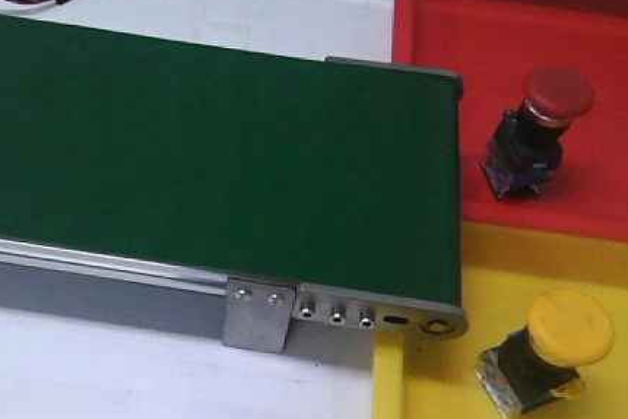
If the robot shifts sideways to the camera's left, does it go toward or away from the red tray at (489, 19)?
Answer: Away from
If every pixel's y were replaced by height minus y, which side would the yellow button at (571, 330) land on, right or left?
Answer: Right
